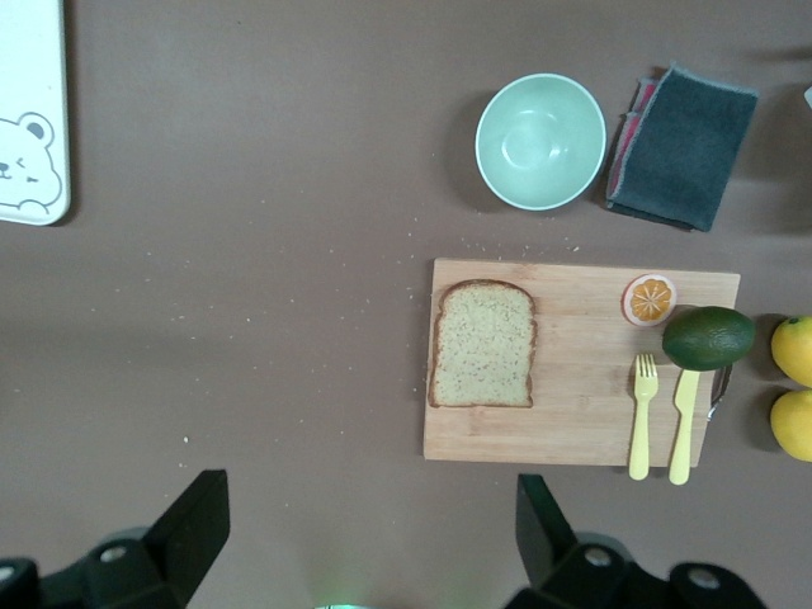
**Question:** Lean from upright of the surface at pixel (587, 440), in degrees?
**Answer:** about 89°

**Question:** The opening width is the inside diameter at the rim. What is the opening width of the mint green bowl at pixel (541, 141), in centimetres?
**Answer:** about 10.7 cm

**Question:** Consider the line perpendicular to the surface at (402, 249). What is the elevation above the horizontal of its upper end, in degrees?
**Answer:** about 90°

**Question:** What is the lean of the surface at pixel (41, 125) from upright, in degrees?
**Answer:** about 89°

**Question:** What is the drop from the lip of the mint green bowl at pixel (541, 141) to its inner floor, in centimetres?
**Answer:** about 4.2 cm

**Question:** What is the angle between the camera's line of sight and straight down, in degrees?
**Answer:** about 15°

